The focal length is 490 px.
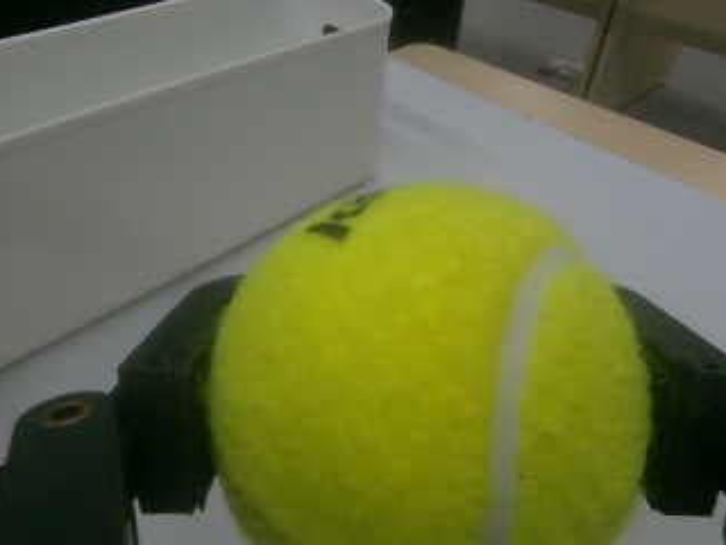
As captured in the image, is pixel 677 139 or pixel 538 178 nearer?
pixel 538 178

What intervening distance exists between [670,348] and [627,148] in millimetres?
347

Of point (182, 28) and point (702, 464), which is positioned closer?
point (702, 464)

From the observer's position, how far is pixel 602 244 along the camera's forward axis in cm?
26.2

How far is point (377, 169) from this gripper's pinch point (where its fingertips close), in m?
0.208

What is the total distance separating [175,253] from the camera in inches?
9.03

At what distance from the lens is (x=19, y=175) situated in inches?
6.50

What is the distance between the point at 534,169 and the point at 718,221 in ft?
0.344

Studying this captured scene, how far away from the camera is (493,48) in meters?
2.123

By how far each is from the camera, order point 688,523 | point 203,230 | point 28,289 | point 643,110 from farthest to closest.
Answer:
point 643,110
point 203,230
point 28,289
point 688,523

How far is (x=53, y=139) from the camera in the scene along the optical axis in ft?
0.546

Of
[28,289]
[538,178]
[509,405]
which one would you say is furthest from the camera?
[538,178]

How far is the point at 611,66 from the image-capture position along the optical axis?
1.532 metres

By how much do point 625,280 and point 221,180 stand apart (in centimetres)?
20.0

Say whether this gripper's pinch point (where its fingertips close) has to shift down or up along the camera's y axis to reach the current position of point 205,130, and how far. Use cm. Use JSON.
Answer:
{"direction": "up", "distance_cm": 6.5}

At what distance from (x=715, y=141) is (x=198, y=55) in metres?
1.835

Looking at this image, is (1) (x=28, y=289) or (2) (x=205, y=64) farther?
(2) (x=205, y=64)

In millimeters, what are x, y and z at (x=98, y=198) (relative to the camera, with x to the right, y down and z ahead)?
(-101, -28, 189)

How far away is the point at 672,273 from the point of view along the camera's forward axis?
24.6 centimetres

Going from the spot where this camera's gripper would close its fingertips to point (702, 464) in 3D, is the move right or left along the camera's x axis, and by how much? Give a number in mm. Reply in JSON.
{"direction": "right", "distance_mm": 39}

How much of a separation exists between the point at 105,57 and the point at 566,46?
231.2 centimetres

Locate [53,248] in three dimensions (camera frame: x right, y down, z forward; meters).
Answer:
(-0.118, -0.009, 0.187)

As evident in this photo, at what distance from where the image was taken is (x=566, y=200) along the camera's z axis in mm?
288

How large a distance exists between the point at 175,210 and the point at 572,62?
2.203 m

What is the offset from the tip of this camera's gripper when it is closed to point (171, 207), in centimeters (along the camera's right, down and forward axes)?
(-9.2, -3.4, 10.1)

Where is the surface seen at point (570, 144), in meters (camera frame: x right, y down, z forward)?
(0.141, -0.087, 0.334)

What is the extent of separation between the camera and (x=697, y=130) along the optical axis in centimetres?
163.4
